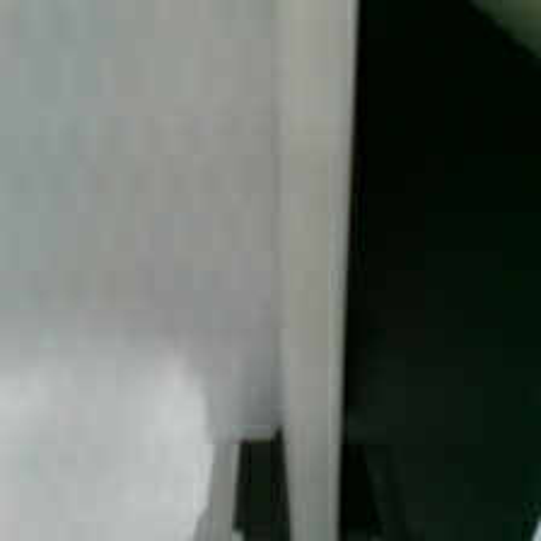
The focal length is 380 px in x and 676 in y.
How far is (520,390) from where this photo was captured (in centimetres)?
10.1

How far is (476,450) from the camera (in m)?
0.107

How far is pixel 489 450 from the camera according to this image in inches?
4.13

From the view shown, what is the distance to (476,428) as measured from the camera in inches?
4.16

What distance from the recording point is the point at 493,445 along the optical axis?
4.12 inches

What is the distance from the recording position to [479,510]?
0.359 ft
